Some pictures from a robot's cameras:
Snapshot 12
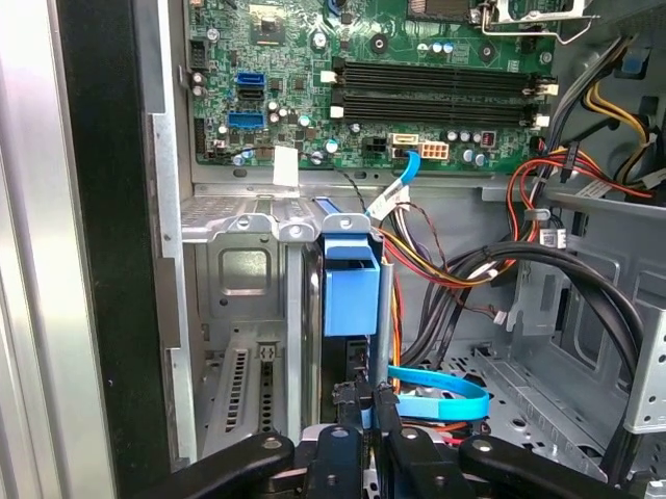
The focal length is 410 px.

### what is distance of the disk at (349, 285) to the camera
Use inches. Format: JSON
{"answer_in": 6.2}

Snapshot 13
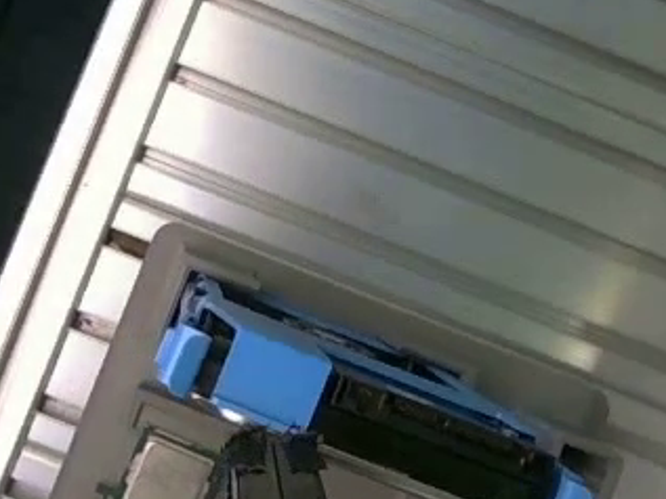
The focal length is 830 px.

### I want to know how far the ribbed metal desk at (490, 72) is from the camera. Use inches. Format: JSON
{"answer_in": 15.2}

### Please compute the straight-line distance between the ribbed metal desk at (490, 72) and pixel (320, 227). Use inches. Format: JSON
{"answer_in": 4.1}

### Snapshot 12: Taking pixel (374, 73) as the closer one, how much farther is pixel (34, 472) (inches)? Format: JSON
{"answer_in": 2.3}

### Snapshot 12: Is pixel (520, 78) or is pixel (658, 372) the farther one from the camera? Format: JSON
{"answer": "pixel (520, 78)"}

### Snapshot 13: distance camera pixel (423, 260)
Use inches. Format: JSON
{"answer_in": 15.2}

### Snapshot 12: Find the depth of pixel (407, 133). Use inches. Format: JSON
{"answer_in": 11.3}

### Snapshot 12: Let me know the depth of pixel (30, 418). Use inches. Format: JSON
{"answer_in": 12.7}

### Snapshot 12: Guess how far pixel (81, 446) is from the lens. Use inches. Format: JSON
{"answer_in": 13.1}

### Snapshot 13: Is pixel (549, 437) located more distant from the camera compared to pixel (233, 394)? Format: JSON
{"answer": true}

